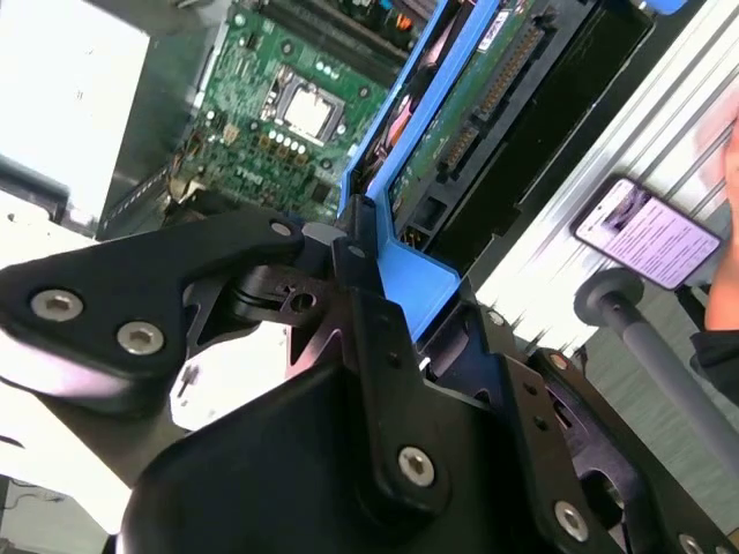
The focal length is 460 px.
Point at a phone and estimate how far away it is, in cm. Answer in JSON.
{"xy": [627, 224], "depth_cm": 48.1}
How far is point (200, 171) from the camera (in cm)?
43.8
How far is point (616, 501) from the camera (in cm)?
9.5
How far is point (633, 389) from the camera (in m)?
1.762
